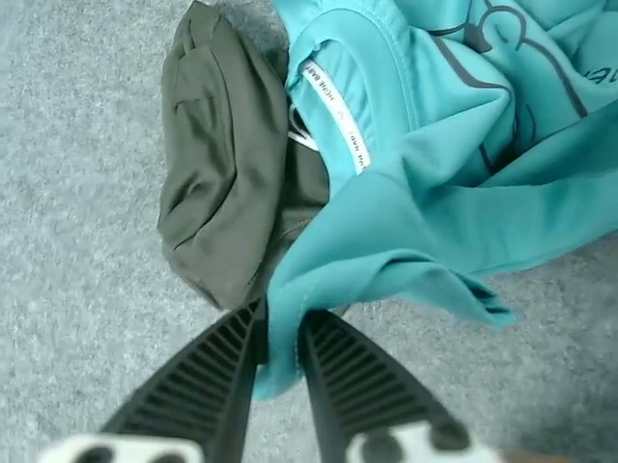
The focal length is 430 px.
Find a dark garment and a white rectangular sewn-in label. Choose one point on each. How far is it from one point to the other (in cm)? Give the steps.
Dark garment: at (245, 187), depth ~ 25.2 cm
White rectangular sewn-in label: at (319, 79), depth ~ 24.7 cm
Gap across the image ~ 7.4 cm
Depth gap = 25.2 - 24.7 = 0.5 cm
Straight-line distance = sqrt(gap across the image**2 + depth gap**2) = sqrt(7.4**2 + 0.5**2) = 7.4 cm
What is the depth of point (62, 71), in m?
0.350
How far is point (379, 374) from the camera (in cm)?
9.5
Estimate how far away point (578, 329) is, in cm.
23.8
